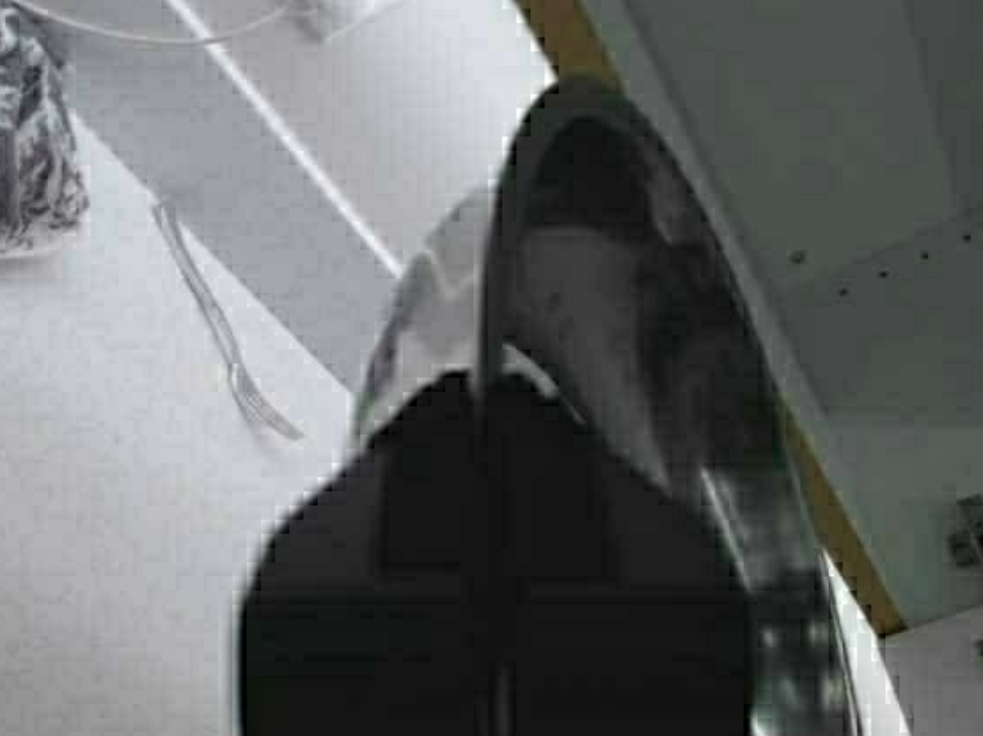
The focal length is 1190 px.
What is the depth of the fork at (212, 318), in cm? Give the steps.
Actual size: about 15.2 cm
Edge pixels: (153, 214), (277, 431)
Apparent size = sqrt((277 - 153)^2 + (431 - 214)^2) = 250 px
Depth = focal length * actual size / apparent size = 1190 * 15.2 / 250 = 72.4 cm
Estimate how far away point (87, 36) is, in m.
0.68
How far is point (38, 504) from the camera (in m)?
0.54
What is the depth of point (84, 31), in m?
0.68
